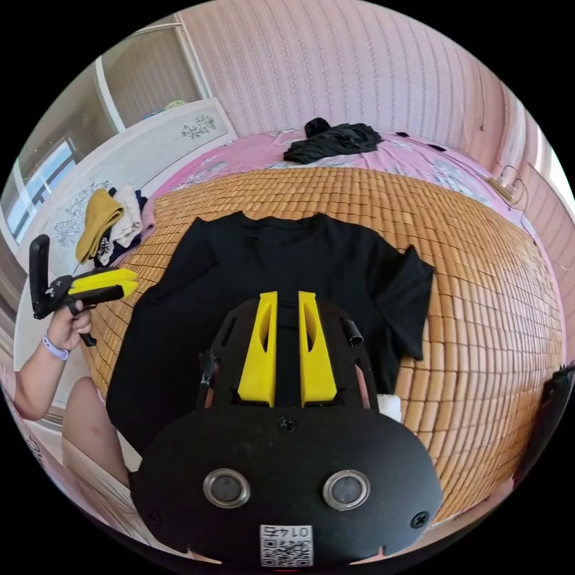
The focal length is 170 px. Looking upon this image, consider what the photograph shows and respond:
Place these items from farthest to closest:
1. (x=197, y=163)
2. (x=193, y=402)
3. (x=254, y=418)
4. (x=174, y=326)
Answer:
(x=197, y=163)
(x=174, y=326)
(x=193, y=402)
(x=254, y=418)

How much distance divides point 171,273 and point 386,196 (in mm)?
535

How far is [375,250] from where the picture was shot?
258 mm

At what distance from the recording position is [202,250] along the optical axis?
326mm

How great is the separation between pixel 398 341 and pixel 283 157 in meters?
0.783

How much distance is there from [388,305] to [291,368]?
0.519ft

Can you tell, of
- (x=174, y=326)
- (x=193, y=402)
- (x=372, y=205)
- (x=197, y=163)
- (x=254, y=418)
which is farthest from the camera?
(x=197, y=163)

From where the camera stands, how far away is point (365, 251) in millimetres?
259

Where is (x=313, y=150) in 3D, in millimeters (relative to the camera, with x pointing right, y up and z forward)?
(100, 533, 491)

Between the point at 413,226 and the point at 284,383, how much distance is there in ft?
1.237

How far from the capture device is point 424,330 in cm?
18.4

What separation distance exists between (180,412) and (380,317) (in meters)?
0.320

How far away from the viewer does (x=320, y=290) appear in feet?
0.803

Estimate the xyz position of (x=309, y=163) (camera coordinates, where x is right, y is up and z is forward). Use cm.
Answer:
(8.5, 47.3, 50.6)

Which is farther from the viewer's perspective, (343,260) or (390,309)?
(343,260)

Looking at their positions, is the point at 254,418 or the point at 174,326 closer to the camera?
the point at 254,418

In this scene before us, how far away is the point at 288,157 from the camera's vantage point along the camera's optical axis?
0.535 metres

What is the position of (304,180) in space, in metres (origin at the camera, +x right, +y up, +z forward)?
(0.053, 0.337, 0.438)

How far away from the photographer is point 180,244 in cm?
33.9

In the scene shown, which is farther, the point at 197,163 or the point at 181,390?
the point at 197,163

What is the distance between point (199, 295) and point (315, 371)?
0.880ft

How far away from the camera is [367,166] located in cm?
44.0

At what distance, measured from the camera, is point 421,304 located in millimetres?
201
